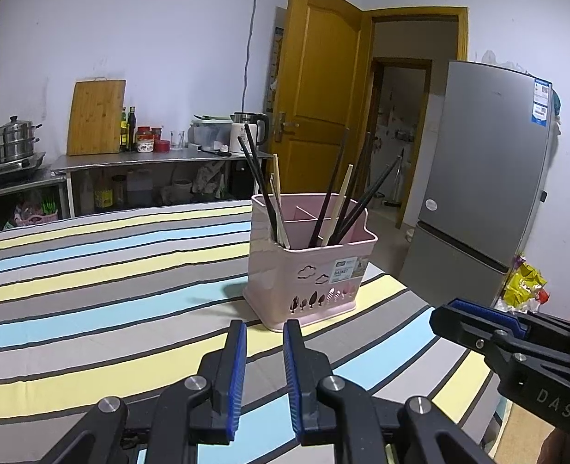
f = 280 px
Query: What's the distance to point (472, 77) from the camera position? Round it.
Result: 34 in
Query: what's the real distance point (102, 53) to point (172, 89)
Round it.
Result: 20 in
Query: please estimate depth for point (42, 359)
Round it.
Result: 8 in
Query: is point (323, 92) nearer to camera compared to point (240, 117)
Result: no
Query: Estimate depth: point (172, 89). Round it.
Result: 59 in
